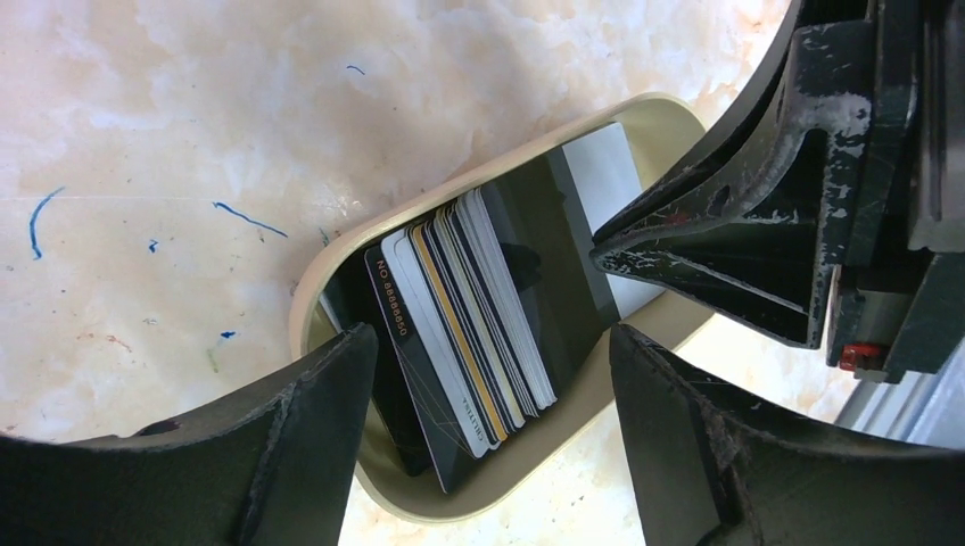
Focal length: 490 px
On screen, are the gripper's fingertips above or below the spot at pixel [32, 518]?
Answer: In the frame, the gripper's fingertips are above the spot at pixel [32, 518].
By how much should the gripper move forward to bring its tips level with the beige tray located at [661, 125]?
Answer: It's 0.11 m.
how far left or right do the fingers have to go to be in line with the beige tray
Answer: From here, 0.07 m to the right.
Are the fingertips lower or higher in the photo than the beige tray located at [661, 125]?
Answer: In the photo, the fingertips appear lower than the beige tray located at [661, 125].
